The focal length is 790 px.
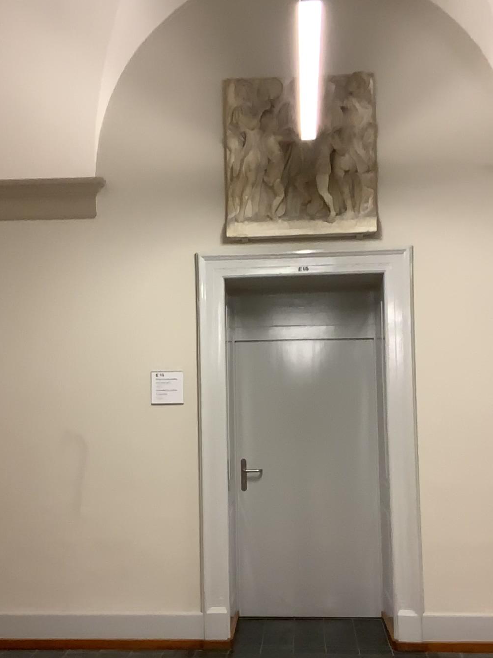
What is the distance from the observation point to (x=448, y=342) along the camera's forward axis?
4.95 m

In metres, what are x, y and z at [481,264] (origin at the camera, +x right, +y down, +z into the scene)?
(1.49, -0.41, 4.97)

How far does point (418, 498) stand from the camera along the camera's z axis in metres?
4.88

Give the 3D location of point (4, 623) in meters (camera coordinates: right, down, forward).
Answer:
(-1.53, 1.86, 4.95)

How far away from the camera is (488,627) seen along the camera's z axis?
15.6ft

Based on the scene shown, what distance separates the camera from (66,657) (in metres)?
4.72

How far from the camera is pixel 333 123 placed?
4335 mm

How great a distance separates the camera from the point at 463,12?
500 centimetres

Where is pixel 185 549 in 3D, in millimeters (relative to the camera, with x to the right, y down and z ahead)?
(-388, 1399, 4974)

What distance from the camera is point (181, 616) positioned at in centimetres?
490

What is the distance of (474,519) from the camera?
4.85m

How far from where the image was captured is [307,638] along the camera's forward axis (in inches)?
195
